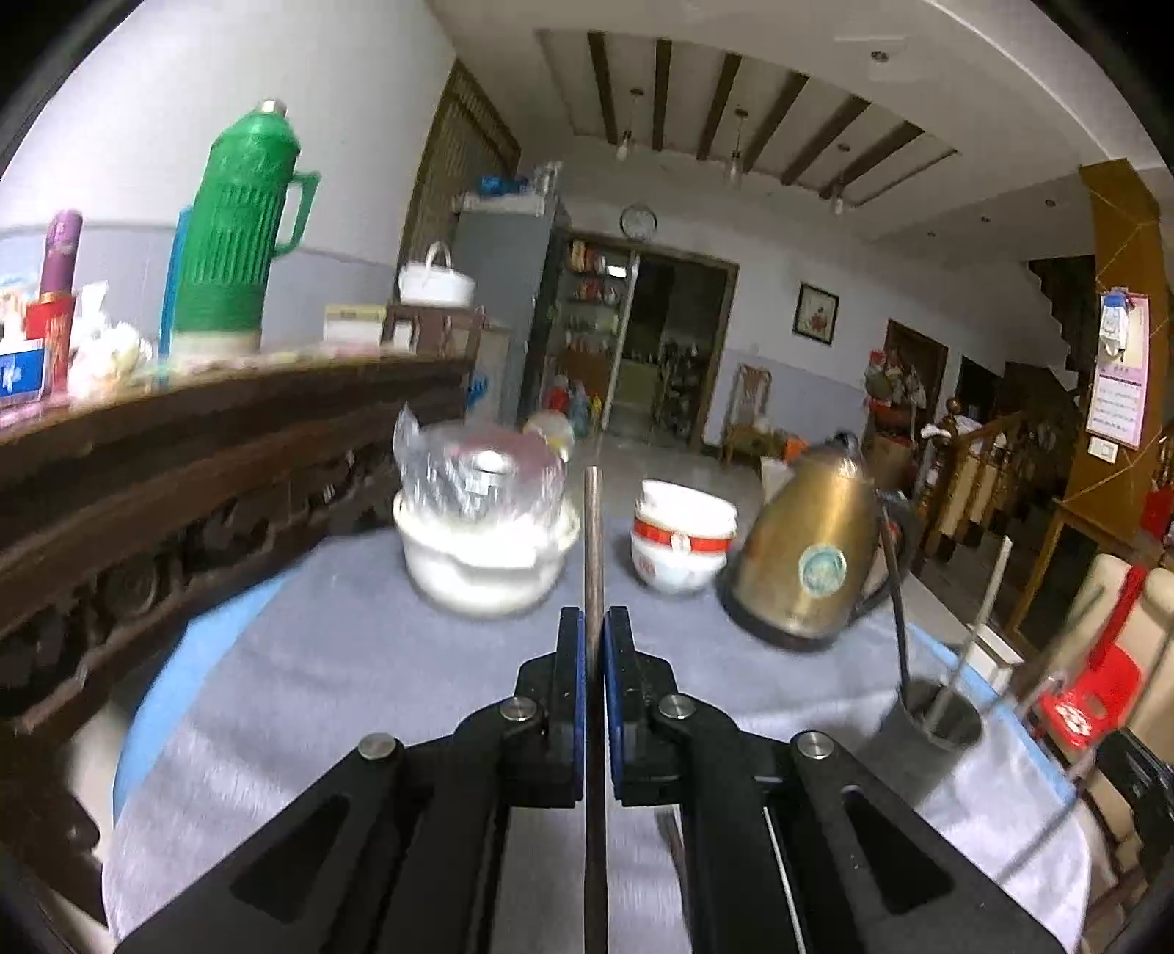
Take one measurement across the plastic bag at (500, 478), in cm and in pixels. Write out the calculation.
True size ≈ 15.3 cm
Edges: (394, 457), (563, 492)
Size in the image = √((563 - 394)² + (492 - 457)²) = 173 px
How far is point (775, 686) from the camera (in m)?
0.372
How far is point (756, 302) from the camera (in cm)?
403.8
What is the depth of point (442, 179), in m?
2.126
